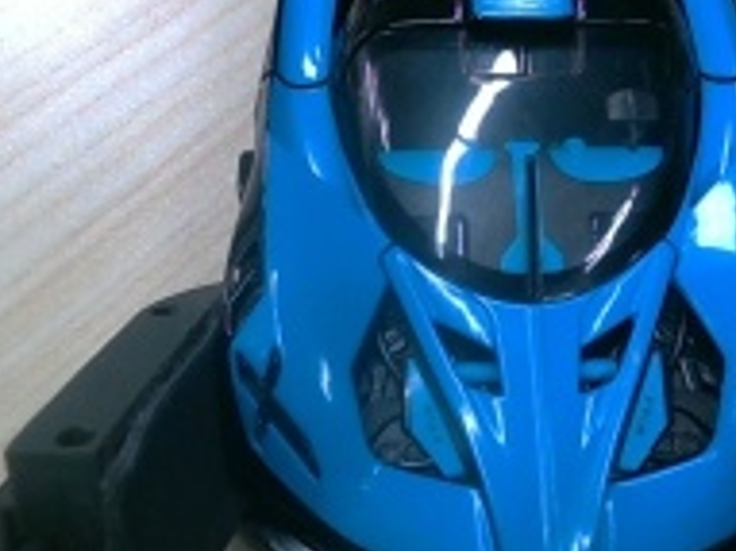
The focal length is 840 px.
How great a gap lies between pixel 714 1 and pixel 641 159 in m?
0.03

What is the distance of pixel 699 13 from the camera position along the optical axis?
91 mm

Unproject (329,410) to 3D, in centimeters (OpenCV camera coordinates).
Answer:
(-0.3, 1.3, 7.9)

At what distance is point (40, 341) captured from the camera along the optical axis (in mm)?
116

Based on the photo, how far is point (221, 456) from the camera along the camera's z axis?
82 mm

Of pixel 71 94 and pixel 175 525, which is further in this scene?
pixel 71 94

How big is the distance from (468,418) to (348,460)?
0.038 ft

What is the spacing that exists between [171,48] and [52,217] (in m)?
0.04

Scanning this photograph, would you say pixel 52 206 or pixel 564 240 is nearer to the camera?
pixel 564 240

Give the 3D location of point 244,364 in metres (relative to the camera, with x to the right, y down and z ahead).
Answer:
(-0.012, 0.009, 0.082)

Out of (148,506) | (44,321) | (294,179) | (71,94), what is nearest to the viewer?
(148,506)

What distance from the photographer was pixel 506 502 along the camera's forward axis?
72 millimetres

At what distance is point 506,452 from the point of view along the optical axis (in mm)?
74

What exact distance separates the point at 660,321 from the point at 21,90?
0.11 meters

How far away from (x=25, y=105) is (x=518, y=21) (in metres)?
0.09

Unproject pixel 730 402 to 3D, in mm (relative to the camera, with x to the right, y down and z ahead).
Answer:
(34, 12, 74)

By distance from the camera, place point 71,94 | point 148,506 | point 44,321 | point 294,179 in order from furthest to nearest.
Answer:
point 71,94, point 44,321, point 294,179, point 148,506

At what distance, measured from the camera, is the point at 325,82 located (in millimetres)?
91

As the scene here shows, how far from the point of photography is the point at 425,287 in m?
0.08

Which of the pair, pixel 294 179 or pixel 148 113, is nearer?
pixel 294 179

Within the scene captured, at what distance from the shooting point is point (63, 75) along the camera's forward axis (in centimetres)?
14.1

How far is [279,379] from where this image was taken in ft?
0.26

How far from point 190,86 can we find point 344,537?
0.09 m
